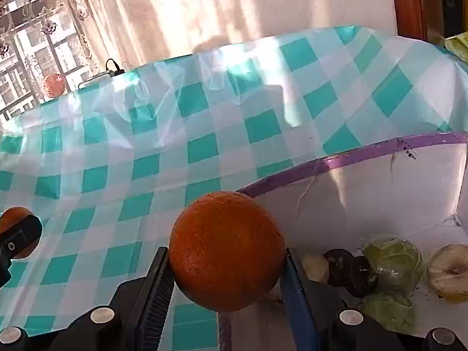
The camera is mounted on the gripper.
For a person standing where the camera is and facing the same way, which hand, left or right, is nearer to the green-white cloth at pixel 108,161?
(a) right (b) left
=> b
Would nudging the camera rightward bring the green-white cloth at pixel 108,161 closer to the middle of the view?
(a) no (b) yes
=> a
